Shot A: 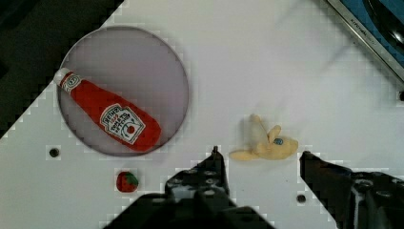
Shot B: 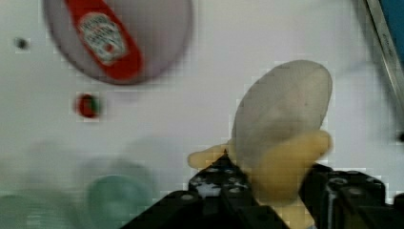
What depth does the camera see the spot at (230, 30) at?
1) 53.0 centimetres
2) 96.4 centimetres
1) 53.0 centimetres
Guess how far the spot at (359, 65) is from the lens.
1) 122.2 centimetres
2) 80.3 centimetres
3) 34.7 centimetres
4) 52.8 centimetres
4) 52.8 centimetres
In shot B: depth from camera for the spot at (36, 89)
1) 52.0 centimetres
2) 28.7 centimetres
1) 52.0 centimetres
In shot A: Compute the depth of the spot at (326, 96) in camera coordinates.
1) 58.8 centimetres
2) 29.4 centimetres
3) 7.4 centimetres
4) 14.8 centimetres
1) 58.8 centimetres
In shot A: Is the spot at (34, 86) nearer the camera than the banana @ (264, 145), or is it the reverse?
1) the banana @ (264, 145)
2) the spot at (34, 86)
1) the banana @ (264, 145)
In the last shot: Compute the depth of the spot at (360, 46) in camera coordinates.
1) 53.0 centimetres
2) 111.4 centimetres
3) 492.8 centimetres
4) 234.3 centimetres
1) 53.0 centimetres
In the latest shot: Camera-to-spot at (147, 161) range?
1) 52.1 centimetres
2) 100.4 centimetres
1) 52.1 centimetres
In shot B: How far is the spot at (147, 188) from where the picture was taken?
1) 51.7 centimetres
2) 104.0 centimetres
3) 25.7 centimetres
1) 51.7 centimetres
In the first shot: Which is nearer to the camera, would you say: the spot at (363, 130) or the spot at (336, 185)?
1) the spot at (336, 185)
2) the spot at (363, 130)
1) the spot at (336, 185)
